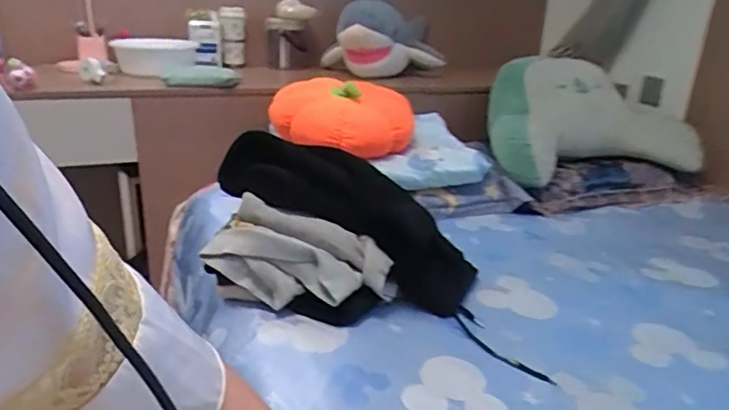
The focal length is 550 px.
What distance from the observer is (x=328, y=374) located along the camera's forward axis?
0.746 metres

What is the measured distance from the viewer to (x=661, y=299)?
0.998m

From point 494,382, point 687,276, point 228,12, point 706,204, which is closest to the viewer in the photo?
point 494,382

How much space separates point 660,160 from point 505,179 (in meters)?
0.478

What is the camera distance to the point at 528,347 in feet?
2.737

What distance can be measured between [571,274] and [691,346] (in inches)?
9.57

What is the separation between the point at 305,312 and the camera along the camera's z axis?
0.867m

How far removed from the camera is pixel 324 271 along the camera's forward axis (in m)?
0.864

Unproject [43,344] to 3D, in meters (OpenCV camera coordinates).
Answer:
(-0.124, 0.054, 0.214)

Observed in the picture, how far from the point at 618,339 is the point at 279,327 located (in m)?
0.538

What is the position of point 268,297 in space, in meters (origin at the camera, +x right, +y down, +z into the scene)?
(-0.152, 0.147, 0.876)

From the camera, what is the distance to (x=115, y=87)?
57.29 inches

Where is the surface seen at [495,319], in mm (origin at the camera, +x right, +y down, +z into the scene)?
(215, 187, 905)

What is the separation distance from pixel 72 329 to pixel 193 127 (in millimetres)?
1236

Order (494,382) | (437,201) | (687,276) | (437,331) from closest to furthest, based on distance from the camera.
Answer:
(494,382)
(437,331)
(687,276)
(437,201)

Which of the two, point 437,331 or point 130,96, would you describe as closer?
point 437,331

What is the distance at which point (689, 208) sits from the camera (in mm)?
1416

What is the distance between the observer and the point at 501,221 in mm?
1304

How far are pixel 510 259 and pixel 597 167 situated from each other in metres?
0.560

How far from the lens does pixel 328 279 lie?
832 millimetres

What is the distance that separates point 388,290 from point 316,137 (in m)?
0.474

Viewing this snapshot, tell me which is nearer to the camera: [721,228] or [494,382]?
[494,382]

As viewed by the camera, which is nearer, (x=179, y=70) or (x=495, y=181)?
(x=495, y=181)
